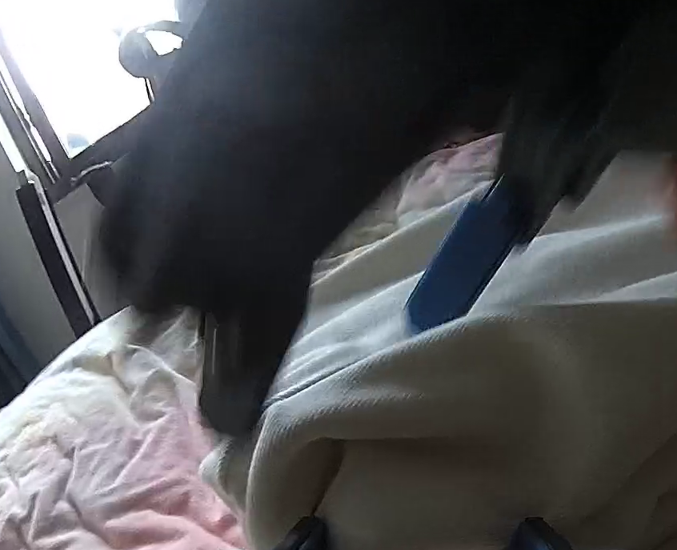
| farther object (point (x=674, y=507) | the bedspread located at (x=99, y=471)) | the bedspread located at (x=99, y=471) |
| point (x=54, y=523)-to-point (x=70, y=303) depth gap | 656 mm |
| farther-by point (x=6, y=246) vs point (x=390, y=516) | 1532 mm |
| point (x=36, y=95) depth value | 1664 mm |
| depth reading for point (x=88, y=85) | 1687 mm |
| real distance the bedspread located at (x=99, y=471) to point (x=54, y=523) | 51 mm |
